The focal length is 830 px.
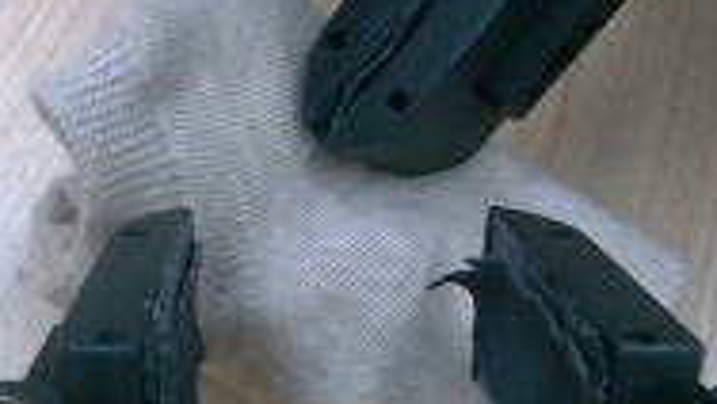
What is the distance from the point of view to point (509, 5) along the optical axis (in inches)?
3.91

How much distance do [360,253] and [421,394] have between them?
18 millimetres

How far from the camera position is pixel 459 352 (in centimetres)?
9.6

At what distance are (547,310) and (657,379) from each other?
0.042 feet

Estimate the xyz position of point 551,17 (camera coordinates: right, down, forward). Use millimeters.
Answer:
(22, -21, 103)

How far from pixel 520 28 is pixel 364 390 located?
0.047m

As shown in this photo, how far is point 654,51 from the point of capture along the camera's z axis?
17.4 centimetres

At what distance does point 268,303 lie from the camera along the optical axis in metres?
0.094

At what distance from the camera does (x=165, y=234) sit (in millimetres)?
86

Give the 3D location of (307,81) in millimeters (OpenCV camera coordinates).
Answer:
(-6, -14, 102)

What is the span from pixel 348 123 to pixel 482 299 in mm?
25

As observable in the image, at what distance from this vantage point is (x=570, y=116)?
0.164 m

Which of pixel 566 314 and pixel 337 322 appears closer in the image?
pixel 566 314

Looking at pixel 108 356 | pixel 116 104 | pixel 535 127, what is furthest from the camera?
pixel 535 127

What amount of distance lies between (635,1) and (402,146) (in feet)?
0.335

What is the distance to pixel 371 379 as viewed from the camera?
0.097m

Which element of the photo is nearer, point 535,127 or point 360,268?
point 360,268

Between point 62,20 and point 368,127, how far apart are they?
0.294ft

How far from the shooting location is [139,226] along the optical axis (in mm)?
87

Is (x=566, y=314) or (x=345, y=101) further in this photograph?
(x=345, y=101)

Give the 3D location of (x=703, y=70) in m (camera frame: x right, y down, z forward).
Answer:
(0.068, -0.025, 0.174)

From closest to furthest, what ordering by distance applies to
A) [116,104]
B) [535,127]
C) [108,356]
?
[108,356] < [116,104] < [535,127]

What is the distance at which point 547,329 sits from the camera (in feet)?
0.248
